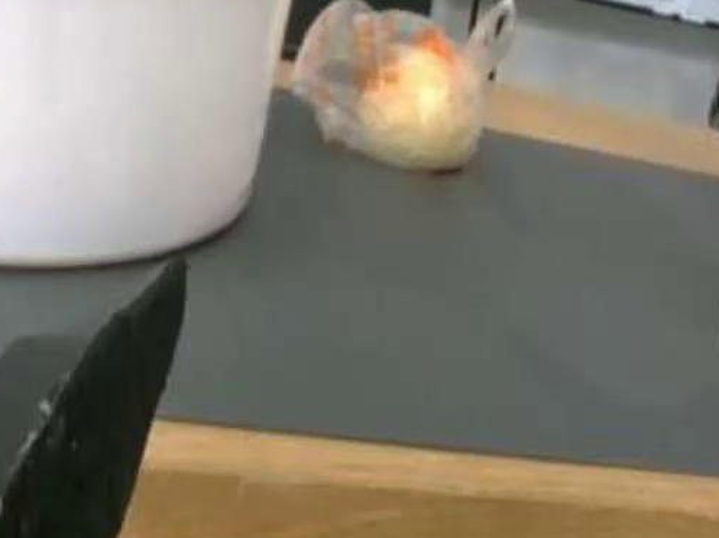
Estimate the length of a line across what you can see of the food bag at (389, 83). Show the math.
Actual size: about 11.9 cm
Edge pixels: (292, 83), (488, 83)
Size in pixels = 488 - 292 = 196 px
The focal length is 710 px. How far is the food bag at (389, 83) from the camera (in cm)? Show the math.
Distance from the camera = focal length * actual size / size in pixels = 710 * 11.9 / 196 = 43.1 cm
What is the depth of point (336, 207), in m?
0.362
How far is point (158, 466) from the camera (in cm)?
19.0
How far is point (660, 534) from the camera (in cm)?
22.2
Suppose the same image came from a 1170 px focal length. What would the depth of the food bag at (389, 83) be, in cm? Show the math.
Distance from the camera = focal length * actual size / size in pixels = 1170 * 11.9 / 196 = 71.0 cm
